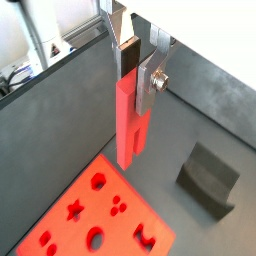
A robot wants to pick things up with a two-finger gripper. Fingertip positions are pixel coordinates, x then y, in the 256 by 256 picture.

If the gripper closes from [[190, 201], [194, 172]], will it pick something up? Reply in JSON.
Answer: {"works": true}

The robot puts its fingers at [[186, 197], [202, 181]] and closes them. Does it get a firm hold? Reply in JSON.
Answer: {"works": true}

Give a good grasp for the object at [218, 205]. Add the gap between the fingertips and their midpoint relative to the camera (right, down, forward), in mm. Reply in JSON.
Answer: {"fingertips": [[192, 203], [202, 182]], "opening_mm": 53, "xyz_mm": [178, 117, 383]}

